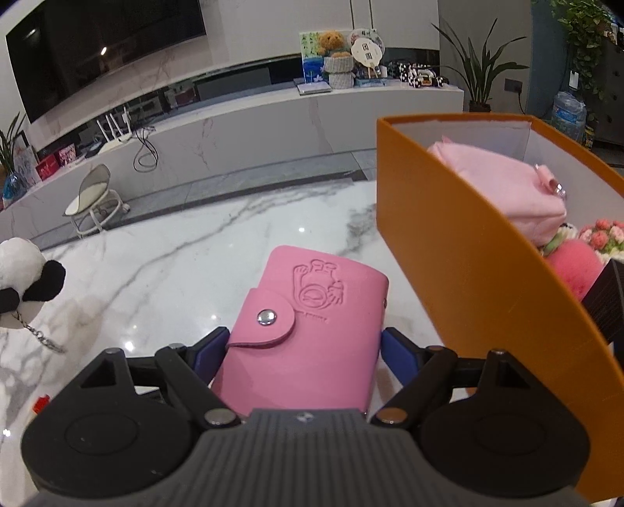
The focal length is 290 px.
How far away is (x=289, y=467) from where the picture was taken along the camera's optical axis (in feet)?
0.143

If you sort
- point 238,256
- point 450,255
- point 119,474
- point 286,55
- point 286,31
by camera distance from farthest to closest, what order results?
point 286,55, point 286,31, point 238,256, point 450,255, point 119,474

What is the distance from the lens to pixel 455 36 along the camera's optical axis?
108.0 cm

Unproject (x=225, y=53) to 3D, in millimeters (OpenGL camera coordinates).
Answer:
(-401, 1030, -1129)

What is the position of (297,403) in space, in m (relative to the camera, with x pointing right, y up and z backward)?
(-0.004, -0.056, -0.107)

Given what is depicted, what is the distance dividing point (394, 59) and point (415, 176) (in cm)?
150.3

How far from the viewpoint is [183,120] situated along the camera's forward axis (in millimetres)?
1192

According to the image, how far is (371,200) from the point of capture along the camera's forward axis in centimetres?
34.8

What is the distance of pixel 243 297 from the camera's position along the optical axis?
0.269 metres

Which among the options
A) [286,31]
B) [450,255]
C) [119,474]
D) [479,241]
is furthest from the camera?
[286,31]

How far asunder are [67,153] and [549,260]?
2125 millimetres

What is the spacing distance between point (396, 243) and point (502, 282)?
0.472ft

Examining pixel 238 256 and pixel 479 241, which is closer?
pixel 479 241

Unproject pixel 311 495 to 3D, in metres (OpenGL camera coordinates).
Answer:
(0.001, -0.040, -0.039)

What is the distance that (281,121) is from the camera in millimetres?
1197

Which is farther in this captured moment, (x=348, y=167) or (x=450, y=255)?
(x=348, y=167)

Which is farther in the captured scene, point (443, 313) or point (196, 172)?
point (196, 172)

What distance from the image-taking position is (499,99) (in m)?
1.380

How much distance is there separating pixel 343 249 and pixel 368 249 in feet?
0.083

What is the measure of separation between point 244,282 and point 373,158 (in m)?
1.162

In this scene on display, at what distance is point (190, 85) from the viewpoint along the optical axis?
1.225m

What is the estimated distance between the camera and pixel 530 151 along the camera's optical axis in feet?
0.829

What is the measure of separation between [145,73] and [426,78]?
142.6 centimetres
